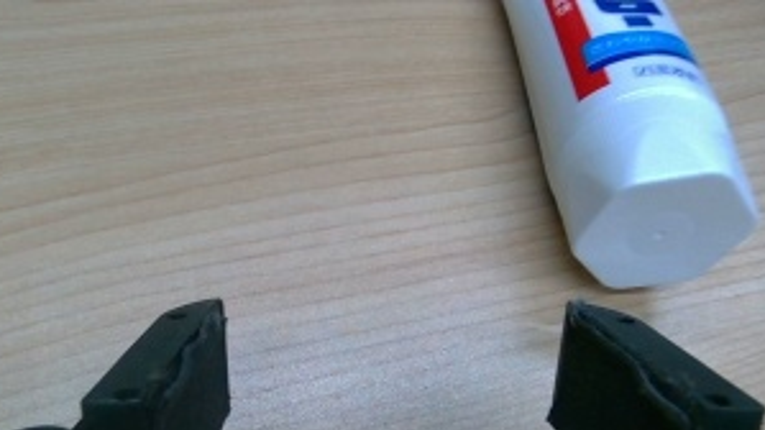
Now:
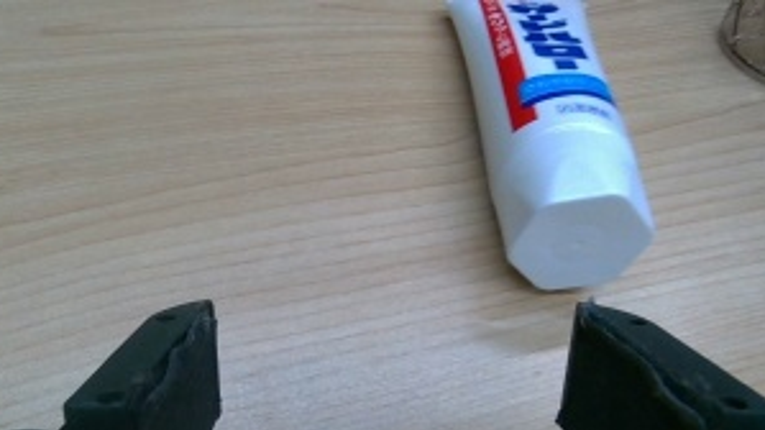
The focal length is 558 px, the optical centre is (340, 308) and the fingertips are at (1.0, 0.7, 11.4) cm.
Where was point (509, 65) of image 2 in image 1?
[568, 24]
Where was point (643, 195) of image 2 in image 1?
[743, 174]
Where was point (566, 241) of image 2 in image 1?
[646, 230]
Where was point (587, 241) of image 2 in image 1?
[672, 230]
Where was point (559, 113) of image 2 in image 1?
[636, 77]
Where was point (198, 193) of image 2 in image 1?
[207, 176]
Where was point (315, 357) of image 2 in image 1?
[343, 368]
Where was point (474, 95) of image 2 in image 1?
[522, 63]
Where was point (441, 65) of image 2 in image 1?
[481, 30]
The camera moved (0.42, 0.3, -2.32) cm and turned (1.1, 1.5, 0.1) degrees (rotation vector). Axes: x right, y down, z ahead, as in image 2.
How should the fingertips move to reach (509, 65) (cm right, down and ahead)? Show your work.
Match in image 1: (568, 24)
Lens distortion: small
With the camera's turn undone = (568, 24) rotated by (-1.1, -1.5, -0.1) degrees = (549, 40)
Parallax in x = 549 - 509 = 40 px
Pixels from centre = 549 - 340 = 209 px
Depth = (focal length · move right - pixels from centre · move ahead) / parallax = (558 · 0.42 - 209 · (-2.32)) / 40 = (234.36 - (-484.88)) / 40 = 719.24 / 40 = 18.0 cm
Right of the camera = (x - centre x) · depth / focal length = (509 - 340) · 18.0 / 558 = 5.5 cm
Down from the camera = (y - centre y) · depth / focal length = (65 - 308) · 18.0 / 558 = -7.8 cm
Offset = (right, down, depth) - fingertips = (5.5, -7.8, 18.0) - (1.0, 0.7, 11.4) = (4.5, -8.5, 6.6) cm
Would closing now pinch that exact spot? no
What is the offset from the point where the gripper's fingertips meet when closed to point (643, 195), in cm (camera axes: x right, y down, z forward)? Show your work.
Match in image 1: (743, 174)
Lens distortion: small
With the camera's turn undone = (743, 174) rotated by (-1.1, -1.5, -0.1) degrees = (719, 187)
Parallax in x = 719 - 643 = 76 px
Pixels from centre = 719 - 340 = 379 px
Depth = (focal length · move right - pixels from centre · move ahead) / parallax = (558 · 0.42 - 379 · (-2.32)) / 76 = (234.36 - (-879.28)) / 76 = 1113.64 / 76 = 14.7 cm
Right of the camera = (x - centre x) · depth / focal length = (643 - 340) · 14.7 / 558 = 8.0 cm
Down from the camera = (y - centre y) · depth / focal length = (195 - 308) · 14.7 / 558 = -3.0 cm
Offset = (right, down, depth) - fingertips = (8.0, -3.0, 14.7) - (1.0, 0.7, 11.4) = (7.0, -3.7, 3.3) cm
Would closing now pinch that exact spot? no
